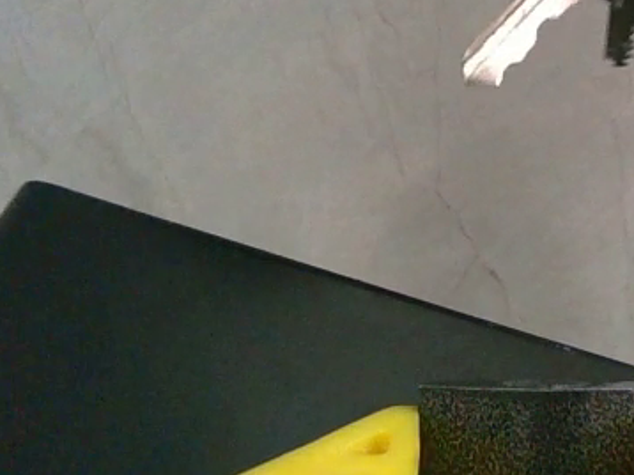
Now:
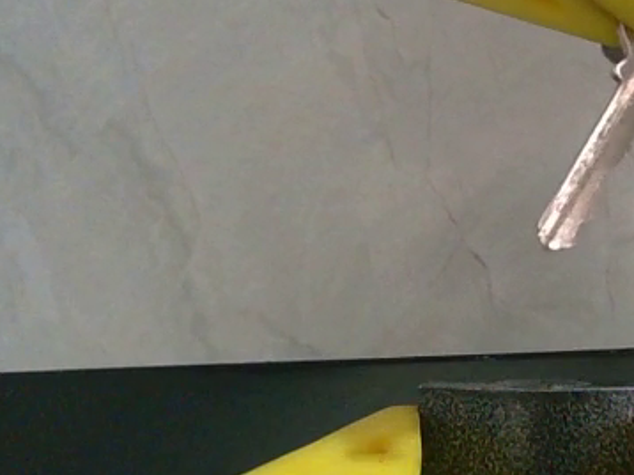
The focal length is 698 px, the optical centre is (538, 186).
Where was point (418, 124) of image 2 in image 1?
[427, 136]
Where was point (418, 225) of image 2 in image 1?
[430, 240]
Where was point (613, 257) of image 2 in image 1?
[632, 273]
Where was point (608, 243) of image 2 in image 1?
[626, 259]
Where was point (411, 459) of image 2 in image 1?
on the gripper
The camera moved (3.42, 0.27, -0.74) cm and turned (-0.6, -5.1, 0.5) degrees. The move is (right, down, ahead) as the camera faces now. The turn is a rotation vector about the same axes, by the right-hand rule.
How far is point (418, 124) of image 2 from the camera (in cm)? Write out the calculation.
In image 1: (427, 136)
Lens distortion: small
With the camera's turn undone = (427, 136) rotated by (0.6, 5.1, -0.5) degrees = (489, 130)
Disparity in x = 489 − 418 = 71 px
Pixels from centre = 489 − 538 = -49 px
Depth = (focal length × move right − pixels from centre × move ahead) ÷ disparity = (698 × 3.42 − (-49) × (-0.74)) ÷ 71 = (2387.16 − 36.26) ÷ 71 = 2350.9 ÷ 71 = 33.1 cm
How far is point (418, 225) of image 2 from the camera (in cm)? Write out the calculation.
In image 1: (430, 240)
Lens distortion: small
With the camera's turn undone = (430, 240) rotated by (0.6, 5.1, -0.5) degrees = (493, 233)
Disparity in x = 493 − 418 = 75 px
Pixels from centre = 493 − 538 = -45 px
Depth = (focal length × move right − pixels from centre × move ahead) ÷ disparity = (698 × 3.42 − (-45) × (-0.74)) ÷ 75 = (2387.16 − 33.3) ÷ 75 = 2353.86 ÷ 75 = 31.4 cm
